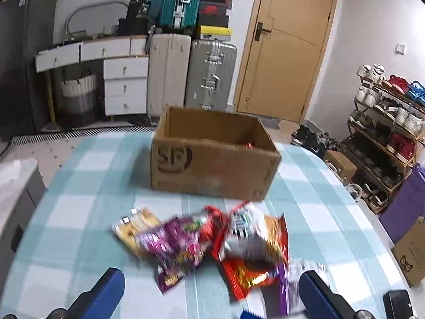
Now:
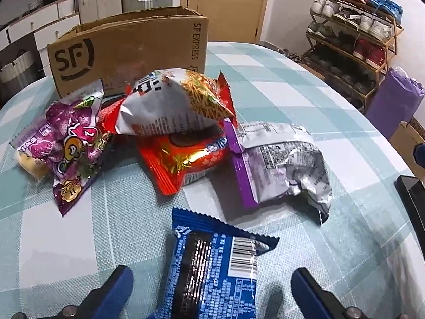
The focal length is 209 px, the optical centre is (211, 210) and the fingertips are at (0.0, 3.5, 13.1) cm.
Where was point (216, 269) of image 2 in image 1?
out of view
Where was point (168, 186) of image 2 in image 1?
[239, 293]
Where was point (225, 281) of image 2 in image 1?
out of view
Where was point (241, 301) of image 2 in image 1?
out of view
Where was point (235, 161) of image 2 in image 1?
[281, 287]
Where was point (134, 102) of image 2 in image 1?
[233, 242]
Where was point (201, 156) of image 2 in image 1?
[262, 279]
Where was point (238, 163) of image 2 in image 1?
[282, 289]
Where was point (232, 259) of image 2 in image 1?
out of view
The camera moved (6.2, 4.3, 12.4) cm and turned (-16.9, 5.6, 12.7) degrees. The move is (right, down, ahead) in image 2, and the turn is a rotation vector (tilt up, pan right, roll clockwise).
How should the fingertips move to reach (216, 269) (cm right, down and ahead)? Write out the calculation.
Match in image 1: out of view, so can't triangulate
Depth ≈ 12.4 cm
Right of the camera = (x − centre x) × depth ÷ focal length = (216 − 211) × 12.4 ÷ 209 = 0.3 cm
Down from the camera = (y − centre y) × depth ÷ focal length = (269 − 210) × 12.4 ÷ 209 = 3.5 cm
Offset = (right, down, depth) − fingertips = (0.3, 3.5, 12.4) − (0.0, 3.5, 13.1) = (0.3, 0.0, -0.7) cm
Between the fingers? yes
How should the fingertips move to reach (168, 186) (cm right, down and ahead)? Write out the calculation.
Match in image 1: (239, 293)
Lens distortion: too large to triangulate
Depth ≈ 16.6 cm
Right of the camera = (x − centre x) × depth ÷ focal length = (168 − 211) × 16.6 ÷ 209 = -3.4 cm
Down from the camera = (y − centre y) × depth ÷ focal length = (186 − 210) × 16.6 ÷ 209 = -1.9 cm
Offset = (right, down, depth) − fingertips = (-3.4, -1.9, 16.6) − (0.0, 3.5, 13.1) = (-3.4, -5.4, 3.5) cm
Between the fingers? no
